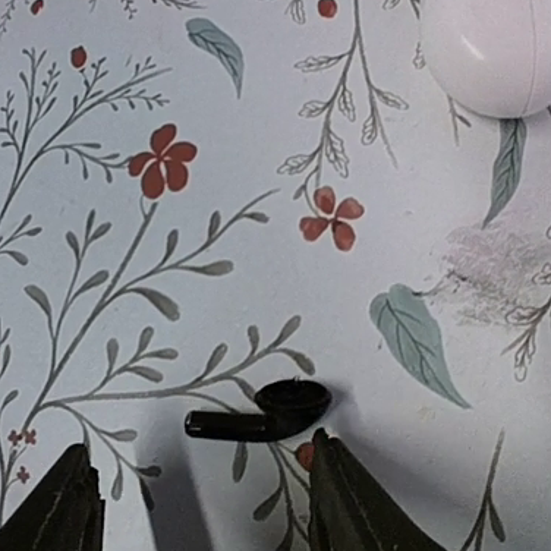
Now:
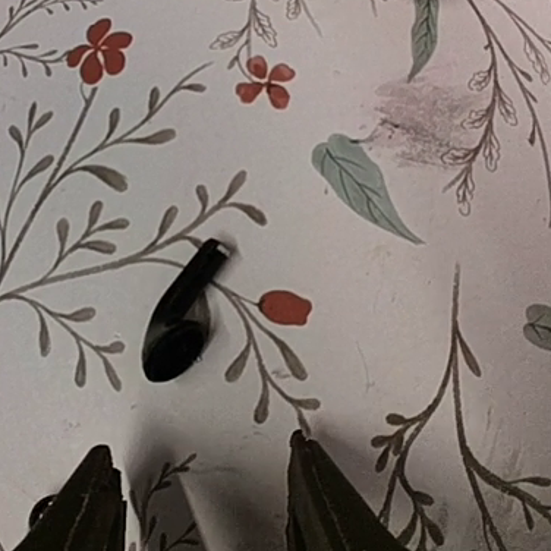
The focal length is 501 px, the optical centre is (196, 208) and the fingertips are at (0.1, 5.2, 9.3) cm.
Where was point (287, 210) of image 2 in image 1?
[338, 361]
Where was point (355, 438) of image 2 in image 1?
out of view
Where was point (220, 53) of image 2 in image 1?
[287, 179]
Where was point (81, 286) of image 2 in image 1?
[125, 408]
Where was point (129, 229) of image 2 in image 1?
[177, 360]
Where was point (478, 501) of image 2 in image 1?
out of view
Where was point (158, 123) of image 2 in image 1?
[216, 253]
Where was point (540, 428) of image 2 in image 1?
out of view
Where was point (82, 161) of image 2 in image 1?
[137, 283]
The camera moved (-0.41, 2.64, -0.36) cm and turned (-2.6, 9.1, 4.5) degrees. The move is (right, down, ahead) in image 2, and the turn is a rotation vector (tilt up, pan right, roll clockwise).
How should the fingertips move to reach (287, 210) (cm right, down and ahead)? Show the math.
In image 1: (338, 361)
Lens distortion: significant, but it mostly cancels in the depth
Without the rotation = (338, 361) rotated by (2.6, -9.1, -4.5) degrees = (264, 324)
Disparity in y = 324 − 210 = 114 px
Pixels from centre = 324 − 208 = 116 px
Depth = (focal length × move down − pixels from centre × move ahead) ÷ disparity = (501 × 2.64 − 116 × (-0.36)) ÷ 114 = (1322.64 − (-41.76)) ÷ 114 = 1364.4 ÷ 114 = 12.0 cm
Right of the camera = (x − centre x) × depth ÷ focal length = (287 − 196) × 12.0 ÷ 501 = 2.2 cm
Down from the camera = (y − centre y) × depth ÷ focal length = (210 − 208) × 12.0 ÷ 501 = 0.0 cm
From the fingertips = (right, down, depth) − fingertips = (2.2, 0.0, 12.0) − (0.1, 5.2, 9.3) = (2.1, -5.2, 2.7) cm
If I closed now, would that point be between the fingertips? no
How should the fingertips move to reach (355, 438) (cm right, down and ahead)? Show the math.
In image 1: out of view, so can't triangulate
Estimated depth ≈ 9.6 cm
Right of the camera ≈ 3.4 cm
Down from the camera ≈ 4.9 cm
From the fingertips = (right, down, depth) − fingertips = (3.4, 4.9, 9.6) − (0.1, 5.2, 9.3) = (3.3, -0.3, 0.3) cm
If I closed now, would that point be between the fingertips? maybe
